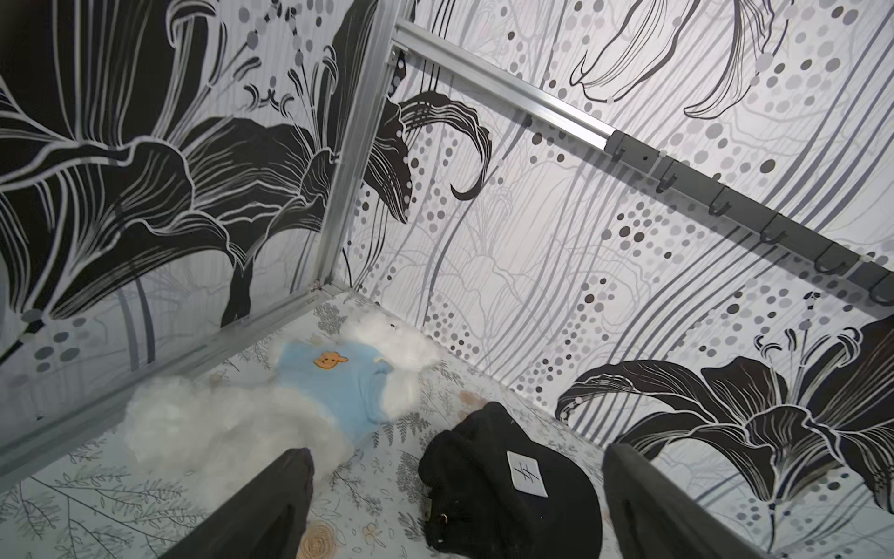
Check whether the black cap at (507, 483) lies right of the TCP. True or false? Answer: true
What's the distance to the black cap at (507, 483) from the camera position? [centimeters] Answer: 33.0 centimeters
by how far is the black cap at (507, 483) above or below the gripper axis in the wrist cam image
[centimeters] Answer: down: 23.8 centimeters
